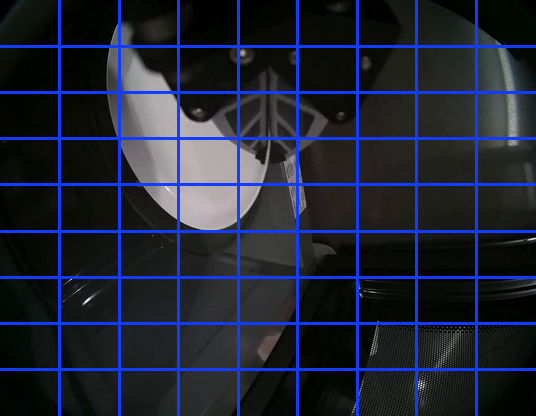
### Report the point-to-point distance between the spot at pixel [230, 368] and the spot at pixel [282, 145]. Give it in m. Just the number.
0.156

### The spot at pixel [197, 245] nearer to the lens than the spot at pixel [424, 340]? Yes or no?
No

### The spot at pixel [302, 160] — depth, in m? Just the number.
0.205

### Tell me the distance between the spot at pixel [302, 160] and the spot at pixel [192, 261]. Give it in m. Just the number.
0.208

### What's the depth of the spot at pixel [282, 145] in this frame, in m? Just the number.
0.105

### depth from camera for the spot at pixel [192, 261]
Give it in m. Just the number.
0.287

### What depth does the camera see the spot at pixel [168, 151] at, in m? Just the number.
0.197

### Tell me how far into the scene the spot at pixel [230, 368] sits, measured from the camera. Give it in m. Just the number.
0.137

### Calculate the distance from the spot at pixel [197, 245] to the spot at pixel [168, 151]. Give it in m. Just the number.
0.136

